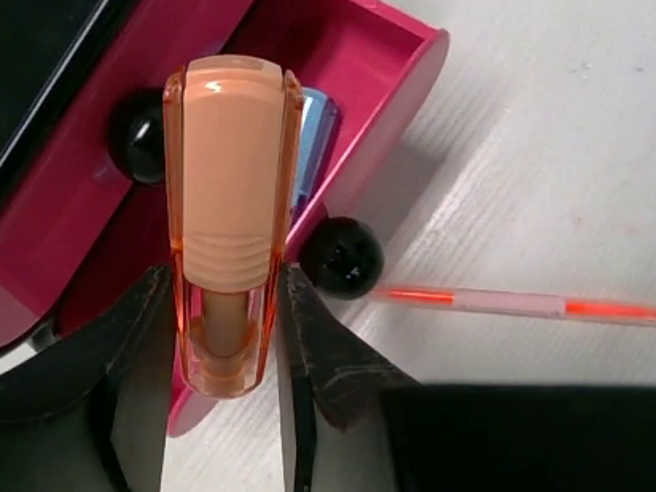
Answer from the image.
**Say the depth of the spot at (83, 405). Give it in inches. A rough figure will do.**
3 in

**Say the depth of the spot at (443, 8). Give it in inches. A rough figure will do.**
13 in

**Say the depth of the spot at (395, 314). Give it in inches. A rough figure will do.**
12 in

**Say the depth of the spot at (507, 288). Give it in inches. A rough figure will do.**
12 in

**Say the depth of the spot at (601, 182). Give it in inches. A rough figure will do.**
12 in

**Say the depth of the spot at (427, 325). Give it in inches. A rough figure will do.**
12 in

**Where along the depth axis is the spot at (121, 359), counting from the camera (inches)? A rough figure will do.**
3 in

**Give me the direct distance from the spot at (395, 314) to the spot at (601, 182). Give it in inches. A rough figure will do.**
4 in

